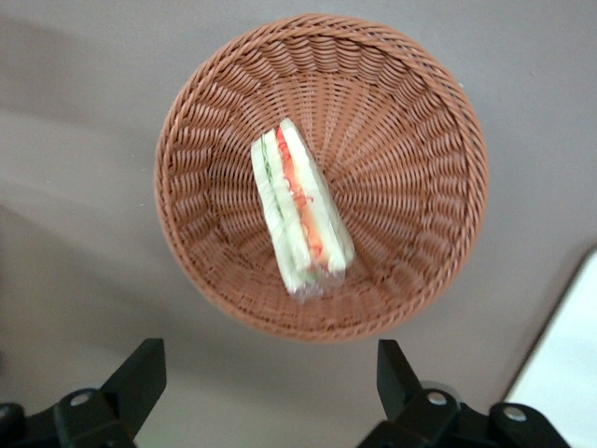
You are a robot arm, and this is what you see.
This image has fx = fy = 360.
end effector lateral offset to the sandwich (cm): right 1.3
left-right and up-down from the gripper axis to the basket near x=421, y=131 (cm): right 12.5; up 11.3
wrist cam up-down from the tool axis to the sandwich (cm): up 4.7
